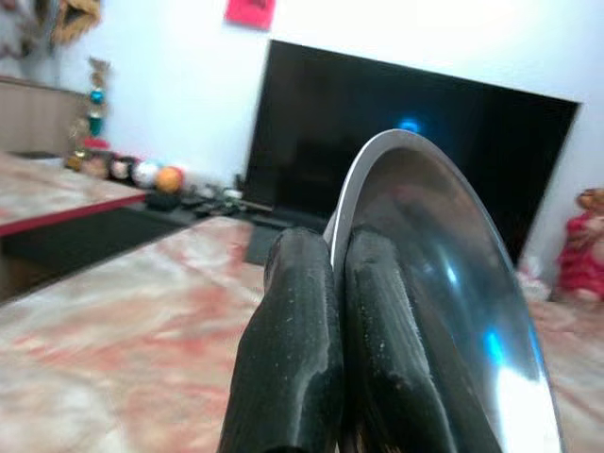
Check whether the distance from the camera to the spot at pixel (246, 276) is below 0.3 metres. (Y/N)
N
Given the spot at pixel (199, 261) and the spot at pixel (356, 421), return the one closer to the camera. Reply in plain English.
Of the spot at pixel (199, 261) and the spot at pixel (356, 421), the camera is closer to the spot at pixel (356, 421).
Determine whether the spot at pixel (31, 198) or the spot at pixel (497, 420) is closer to the camera. Reply in plain English.
Looking at the spot at pixel (31, 198) and the spot at pixel (497, 420), what sits nearer the lens is the spot at pixel (497, 420).
